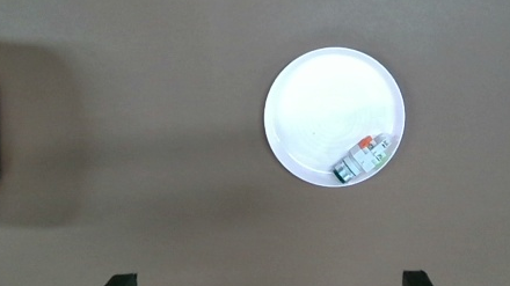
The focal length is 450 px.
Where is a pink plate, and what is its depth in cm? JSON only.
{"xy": [335, 116], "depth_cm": 60.1}
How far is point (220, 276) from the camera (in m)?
0.630
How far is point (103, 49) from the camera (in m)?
0.596
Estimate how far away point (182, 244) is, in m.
0.625
